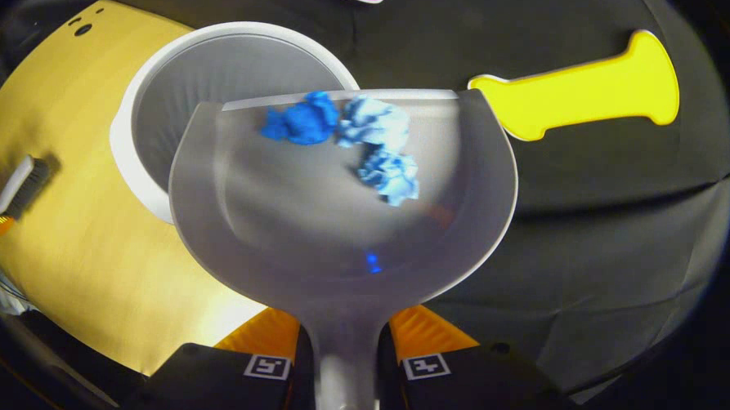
[request] Checking: how far is the dustpan @ (x=340, y=220) from the trash @ (x=348, y=138)?
[A] 4.4 centimetres
[B] 3.0 centimetres
[C] 6.4 centimetres
[reply] C
[request] Checking: how far is the spot at pixel (x=338, y=328) from the spot at pixel (x=398, y=127)?
[A] 8.8 centimetres
[B] 5.2 centimetres
[C] 3.1 centimetres
[D] 14.8 centimetres
[reply] D
[request] Checking: how far is the spot at pixel (x=435, y=135) from the spot at pixel (x=347, y=239)?
[A] 6.9 centimetres
[B] 10.6 centimetres
[reply] B
